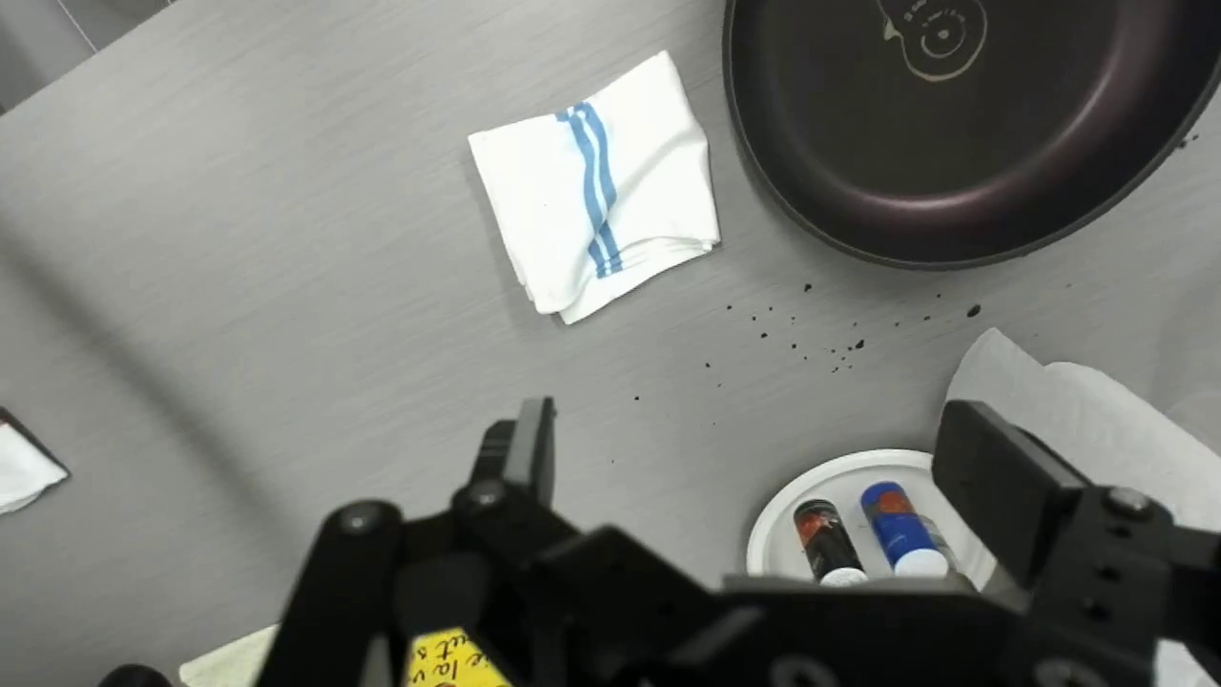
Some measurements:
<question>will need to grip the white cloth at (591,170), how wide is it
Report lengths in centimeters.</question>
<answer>16.8 centimeters</answer>
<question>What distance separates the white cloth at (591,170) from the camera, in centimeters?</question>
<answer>52.3 centimeters</answer>
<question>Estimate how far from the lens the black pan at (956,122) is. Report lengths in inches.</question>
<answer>19.5 inches</answer>
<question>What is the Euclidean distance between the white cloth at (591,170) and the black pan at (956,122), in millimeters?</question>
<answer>261 millimeters</answer>
